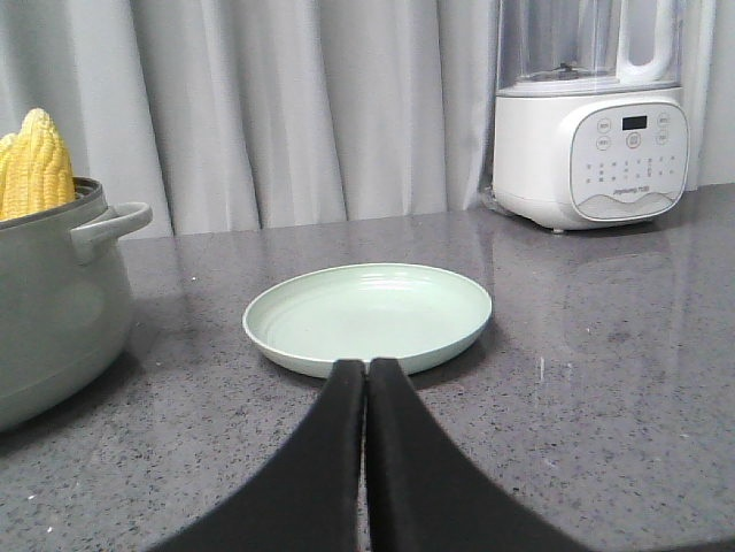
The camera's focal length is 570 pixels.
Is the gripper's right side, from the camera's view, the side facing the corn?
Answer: No.
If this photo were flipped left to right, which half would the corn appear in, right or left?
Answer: Right.
